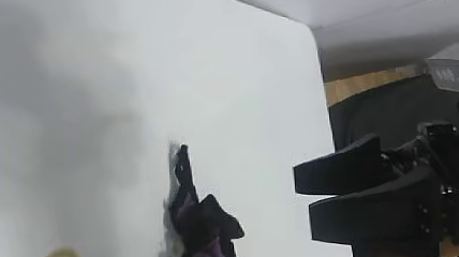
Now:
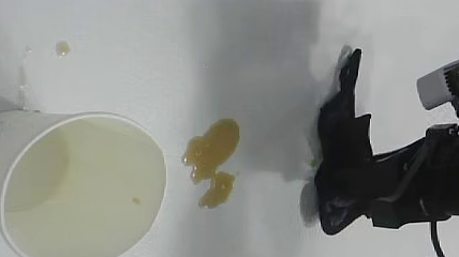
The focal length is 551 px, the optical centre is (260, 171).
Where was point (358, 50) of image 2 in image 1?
[184, 146]
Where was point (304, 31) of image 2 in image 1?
[124, 145]
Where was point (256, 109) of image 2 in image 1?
[97, 231]
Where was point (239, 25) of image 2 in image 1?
[54, 159]
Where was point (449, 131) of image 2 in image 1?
moved
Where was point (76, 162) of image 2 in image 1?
out of view
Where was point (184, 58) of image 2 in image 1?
[2, 208]
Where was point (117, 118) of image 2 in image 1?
out of view
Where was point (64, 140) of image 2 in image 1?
out of view
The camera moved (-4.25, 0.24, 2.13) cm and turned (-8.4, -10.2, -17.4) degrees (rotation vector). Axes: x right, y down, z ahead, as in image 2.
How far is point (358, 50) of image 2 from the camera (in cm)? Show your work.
Same point in image 1: (184, 146)
Lens distortion: small
Without the rotation = (184, 146) rotated by (8.4, 10.2, 17.4) degrees = (304, 58)
Shift in x = 304 - 358 = -54 px
Pixels from centre = 304 - 260 = 44 px
Depth = (focal length * move right - pixels from centre * move ahead) / shift = (551 * (-4.25) - 44 * 2.13) / (-54) = (-2341.75 - 93.72) / (-54) = -2435.47 / (-54) = 45.1 cm
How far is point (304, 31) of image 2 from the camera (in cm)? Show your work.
Same point in image 1: (124, 145)
Lens distortion: small
Without the rotation = (124, 145) rotated by (8.4, 10.2, 17.4) degrees = (248, 41)
Shift in x = 248 - 304 = -56 px
Pixels from centre = 248 - 260 = -12 px
Depth = (focal length * move right - pixels from centre * move ahead) / shift = (551 * (-4.25) - (-12) * 2.13) / (-56) = (-2341.75 - (-25.56)) / (-56) = -2316.19 / (-56) = 41.4 cm
